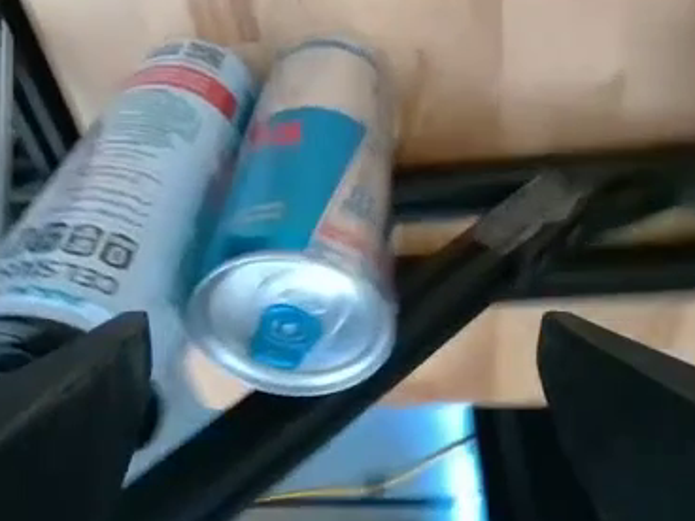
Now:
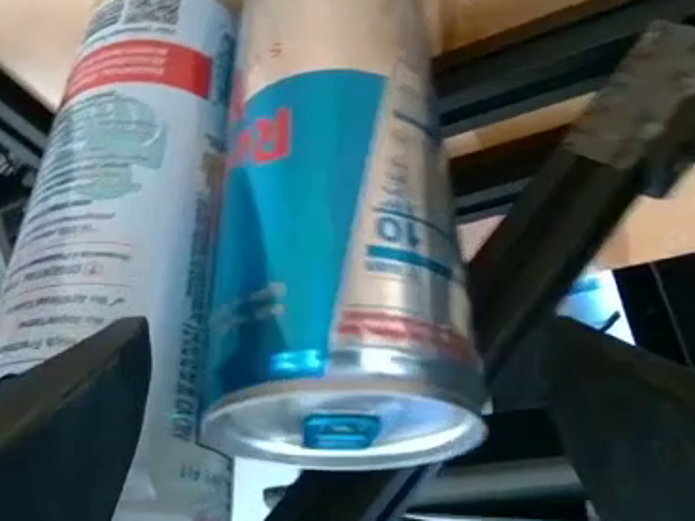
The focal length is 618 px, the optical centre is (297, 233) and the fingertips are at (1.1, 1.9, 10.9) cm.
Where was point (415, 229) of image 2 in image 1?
[373, 205]
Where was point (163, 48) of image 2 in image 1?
[207, 78]
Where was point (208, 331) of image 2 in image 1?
[212, 238]
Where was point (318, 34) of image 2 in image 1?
[325, 92]
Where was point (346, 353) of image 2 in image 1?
[319, 253]
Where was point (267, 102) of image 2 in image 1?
[284, 117]
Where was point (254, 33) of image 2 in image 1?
[280, 82]
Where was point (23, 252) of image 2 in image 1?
[74, 165]
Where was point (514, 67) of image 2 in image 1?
[441, 185]
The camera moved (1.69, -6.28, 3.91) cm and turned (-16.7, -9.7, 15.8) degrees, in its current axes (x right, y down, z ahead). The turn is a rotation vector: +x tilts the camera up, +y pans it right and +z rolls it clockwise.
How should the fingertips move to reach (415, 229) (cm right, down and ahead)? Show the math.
Same point in image 1: (373, 205)
Lens distortion: small
Corrected for the turn = (373, 205) rotated by (16.7, 9.7, -15.8) degrees = (452, -24)
Shift in y = -24 - 229 = -253 px
Pixels from centre = -24 - 233 = -257 px
Depth = (focal length × move down - pixels from centre × move ahead) / shift = (618 × (-6.28) - (-257) × 3.91) / (-253) = (-3881.04 - (-1004.87)) / (-253) = -2876.17 / (-253) = 11.4 cm
Right of the camera = (x - centre x) × depth / focal length = (415 - 297) × 11.4 / 618 = 2.2 cm
Down from the camera = (y - centre y) × depth / focal length = (229 - 233) × 11.4 / 618 = -0.1 cm
Offset = (right, down, depth) - fingertips = (2.2, -0.1, 11.4) - (1.1, 1.9, 10.9) = (1.1, -2.0, 0.5) cm
Would closing now pinch that exact spot? maybe
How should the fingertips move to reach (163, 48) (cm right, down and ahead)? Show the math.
Same point in image 1: (207, 78)
Lens distortion: small
Corrected for the turn = (207, 78) rotated by (16.7, 9.7, -15.8) degrees = (238, -108)
Shift in y = -108 - 48 = -156 px
Pixels from centre = -108 - 233 = -341 px
Depth = (focal length × move down - pixels from centre × move ahead) / shift = (618 × (-6.28) - (-341) × 3.91) / (-156) = (-3881.04 - (-1333.31)) / (-156) = -2547.73 / (-156) = 16.3 cm
Right of the camera = (x - centre x) × depth / focal length = (163 - 297) × 16.3 / 618 = -3.5 cm
Down from the camera = (y - centre y) × depth / focal length = (48 - 233) × 16.3 / 618 = -4.9 cm
Offset = (right, down, depth) - fingertips = (-3.5, -4.9, 16.3) - (1.1, 1.9, 10.9) = (-4.6, -6.8, 5.4) cm
Would closing now pinch that exact spot? no
